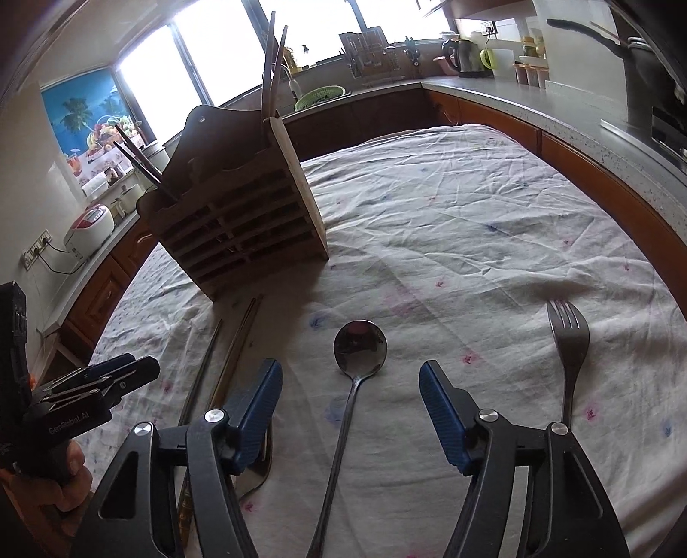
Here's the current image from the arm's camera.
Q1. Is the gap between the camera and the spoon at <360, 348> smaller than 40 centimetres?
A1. yes

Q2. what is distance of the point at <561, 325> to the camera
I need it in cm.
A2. roughly 12.2 centimetres

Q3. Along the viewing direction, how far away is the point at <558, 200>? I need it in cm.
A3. roughly 20.1 centimetres

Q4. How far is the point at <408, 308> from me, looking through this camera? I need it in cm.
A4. roughly 18.0 centimetres

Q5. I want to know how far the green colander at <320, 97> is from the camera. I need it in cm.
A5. roughly 123.0 centimetres

